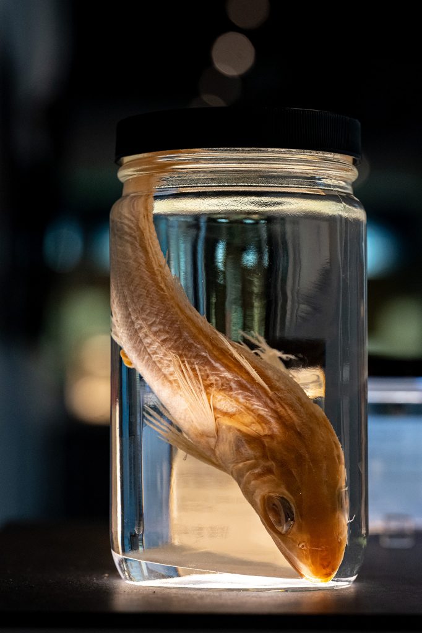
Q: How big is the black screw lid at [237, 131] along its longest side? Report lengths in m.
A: 0.086
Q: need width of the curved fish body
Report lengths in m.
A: 0.047
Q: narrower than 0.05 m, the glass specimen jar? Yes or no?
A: no
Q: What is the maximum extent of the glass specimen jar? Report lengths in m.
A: 0.172
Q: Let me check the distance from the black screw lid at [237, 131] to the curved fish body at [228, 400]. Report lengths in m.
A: 0.094
